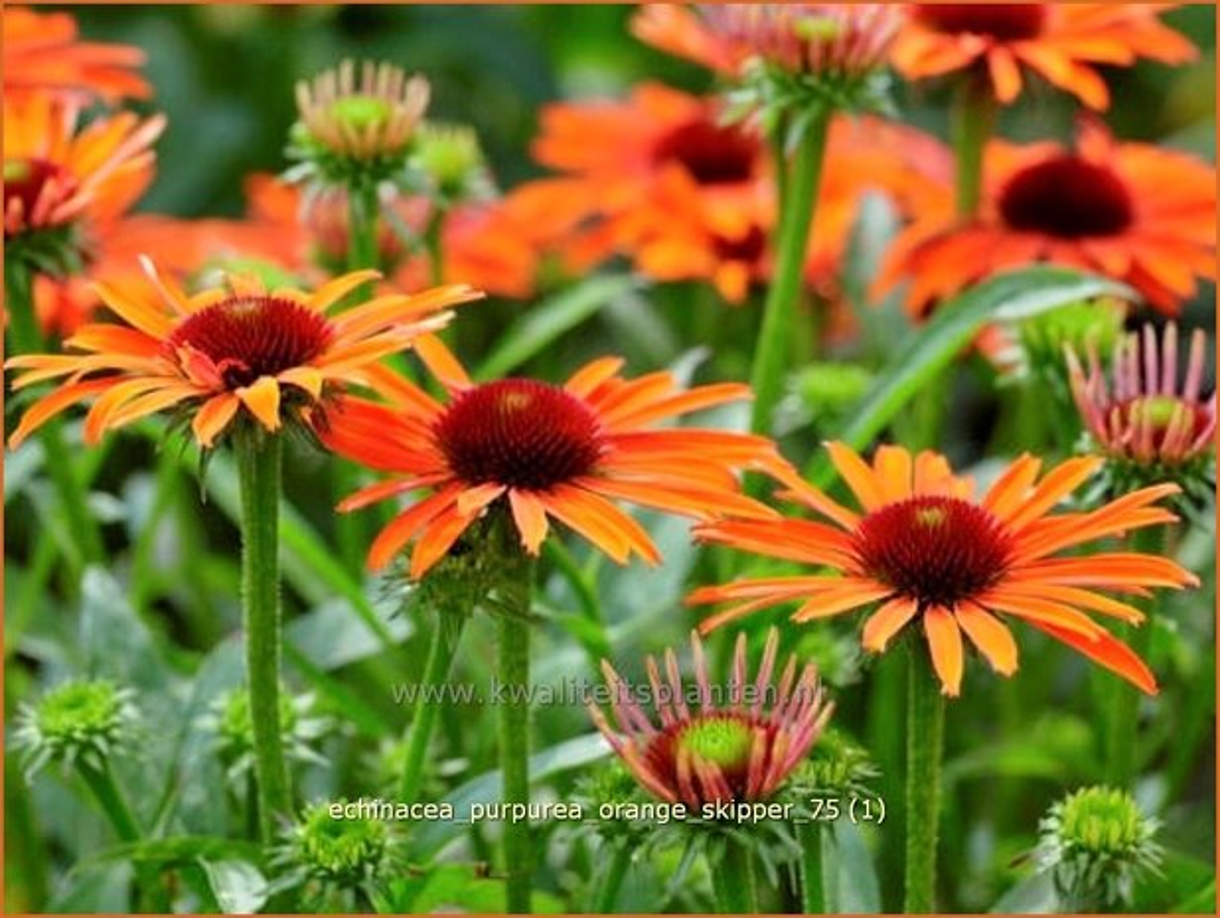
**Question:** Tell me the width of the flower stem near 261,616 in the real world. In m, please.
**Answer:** 0.005 m.

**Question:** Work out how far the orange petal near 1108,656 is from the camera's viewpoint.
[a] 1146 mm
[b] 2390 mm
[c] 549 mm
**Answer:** c

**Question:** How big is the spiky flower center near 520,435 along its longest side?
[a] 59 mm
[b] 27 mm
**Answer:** b

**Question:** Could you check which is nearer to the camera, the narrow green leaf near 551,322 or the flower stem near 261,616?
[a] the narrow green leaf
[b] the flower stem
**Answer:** b

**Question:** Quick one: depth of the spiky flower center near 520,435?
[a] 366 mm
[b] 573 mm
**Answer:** b

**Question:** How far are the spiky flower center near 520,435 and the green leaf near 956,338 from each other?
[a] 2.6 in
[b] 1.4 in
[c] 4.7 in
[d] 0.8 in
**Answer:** c

